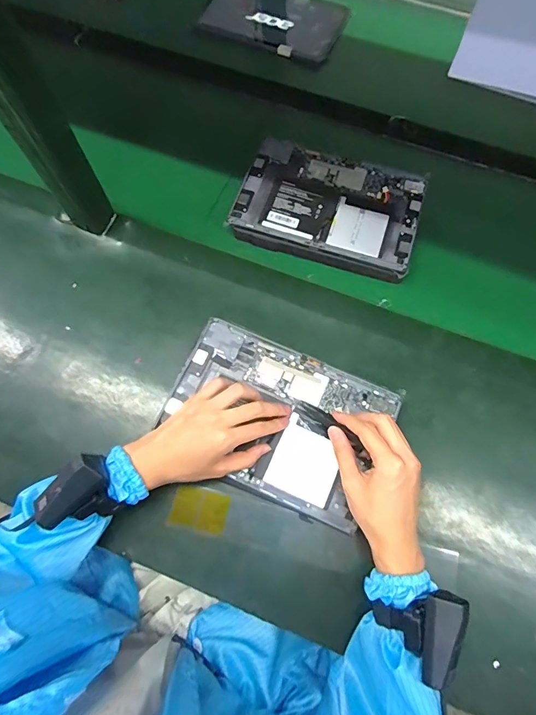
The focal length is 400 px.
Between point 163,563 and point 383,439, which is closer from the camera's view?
point 383,439

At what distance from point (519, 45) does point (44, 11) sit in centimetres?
84.8

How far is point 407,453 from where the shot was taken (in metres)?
0.382

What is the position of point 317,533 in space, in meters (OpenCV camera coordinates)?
(0.055, 0.193, 0.437)

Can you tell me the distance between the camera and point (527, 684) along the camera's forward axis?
397 millimetres

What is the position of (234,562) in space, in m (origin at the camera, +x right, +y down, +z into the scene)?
(-0.035, 0.220, 0.432)

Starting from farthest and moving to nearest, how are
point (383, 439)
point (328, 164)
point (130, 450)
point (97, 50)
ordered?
point (97, 50) > point (328, 164) > point (130, 450) > point (383, 439)

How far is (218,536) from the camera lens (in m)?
0.445

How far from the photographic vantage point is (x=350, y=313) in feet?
1.715

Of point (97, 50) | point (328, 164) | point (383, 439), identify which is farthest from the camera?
point (97, 50)

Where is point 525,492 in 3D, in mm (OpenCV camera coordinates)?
(303, 158, 455)

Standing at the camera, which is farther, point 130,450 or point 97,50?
point 97,50

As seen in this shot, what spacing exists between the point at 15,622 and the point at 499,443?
51.1 centimetres

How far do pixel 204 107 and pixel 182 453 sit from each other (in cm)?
64.9

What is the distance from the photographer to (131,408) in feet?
1.638

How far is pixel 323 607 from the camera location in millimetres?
421

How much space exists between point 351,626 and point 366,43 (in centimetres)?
96.1

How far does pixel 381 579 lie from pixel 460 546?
0.128 meters

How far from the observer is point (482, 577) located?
0.437 meters

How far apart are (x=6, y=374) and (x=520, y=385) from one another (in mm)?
652

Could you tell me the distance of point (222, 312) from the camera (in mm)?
530

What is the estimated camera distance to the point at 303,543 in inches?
17.14

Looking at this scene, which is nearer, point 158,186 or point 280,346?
point 280,346
